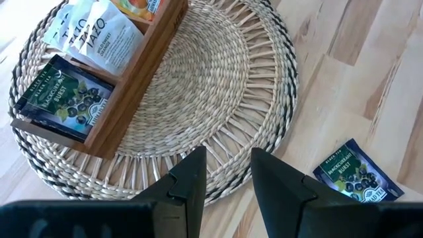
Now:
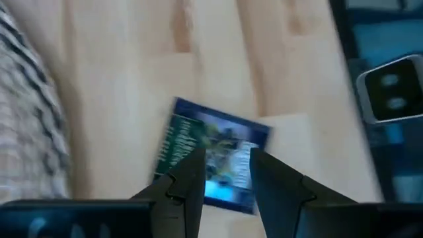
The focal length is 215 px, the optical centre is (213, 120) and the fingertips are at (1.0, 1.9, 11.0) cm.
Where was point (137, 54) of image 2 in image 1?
[339, 107]
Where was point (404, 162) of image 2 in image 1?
out of view
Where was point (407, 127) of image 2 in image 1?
out of view
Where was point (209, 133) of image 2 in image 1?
[361, 168]
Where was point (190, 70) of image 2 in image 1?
[366, 129]
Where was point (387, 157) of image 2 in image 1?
out of view
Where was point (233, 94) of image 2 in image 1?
[385, 158]
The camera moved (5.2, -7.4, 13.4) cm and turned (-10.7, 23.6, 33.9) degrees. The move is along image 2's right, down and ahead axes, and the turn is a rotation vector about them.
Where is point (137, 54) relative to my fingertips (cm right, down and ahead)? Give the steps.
Same point in image 1: (339, 107)
Lens distortion: small
Corrected for the turn = (339, 107) rotated by (10.7, -23.6, -33.9) degrees = (210, 32)
Disparity in x = 210 - 137 = 73 px
Pixels from centre = 210 - 213 = -3 px
Depth = (focal length * move right - pixels from centre * move ahead) / disparity = (215 * 5.2 - (-3) * 13.4) / 73 = (1118 - (-40.2)) / 73 = 1158.2 / 73 = 15.9 cm
Right of the camera = (x - centre x) * depth / focal length = (137 - 213) * 15.9 / 215 = -5.6 cm
Down from the camera = (y - centre y) * depth / focal length = (54 - 120) * 15.9 / 215 = -4.9 cm
Offset = (right, down, depth) - fingertips = (-5.6, -4.9, 15.9) - (1.0, 1.9, 11.0) = (-6.6, -6.8, 4.9) cm
Would closing now pinch that exact spot? no
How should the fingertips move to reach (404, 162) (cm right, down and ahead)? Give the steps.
Same point in image 1: out of view, so can't triangulate
Depth ~ 16.5 cm
Right of the camera ~ 14.9 cm
Down from the camera ~ 3.3 cm
Offset = (right, down, depth) - fingertips = (14.9, 3.3, 16.5) - (1.0, 1.9, 11.0) = (13.9, 1.4, 5.5) cm
Would closing now pinch that exact spot? no
